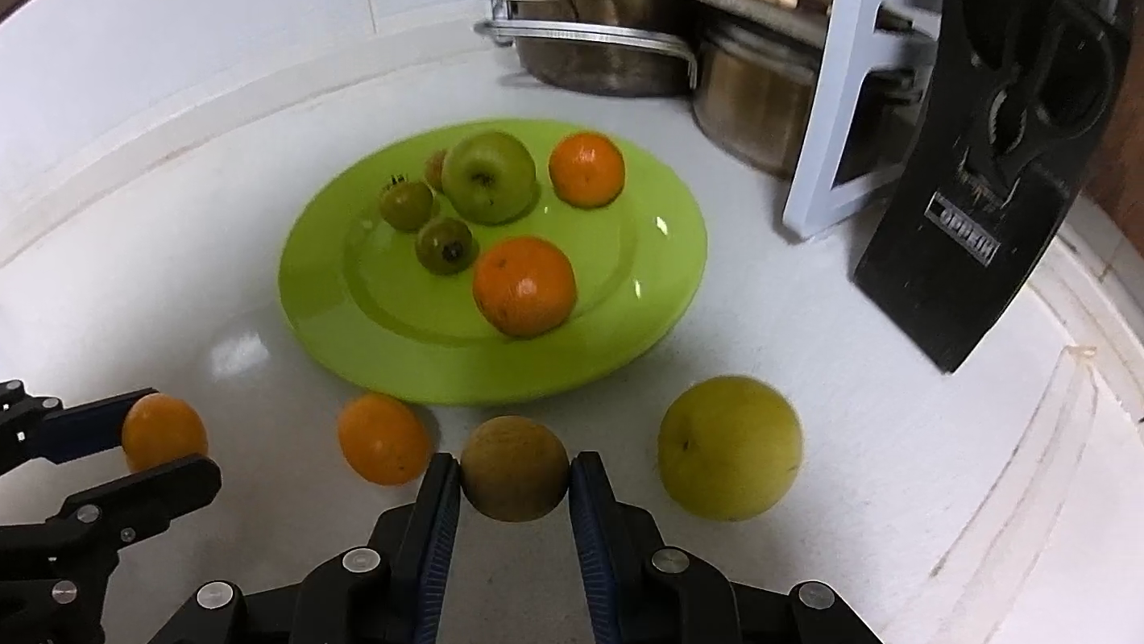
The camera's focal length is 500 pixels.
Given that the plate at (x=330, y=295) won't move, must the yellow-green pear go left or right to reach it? Left.
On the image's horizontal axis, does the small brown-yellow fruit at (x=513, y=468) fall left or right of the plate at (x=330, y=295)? Right.
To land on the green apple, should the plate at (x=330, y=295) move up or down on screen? Up.
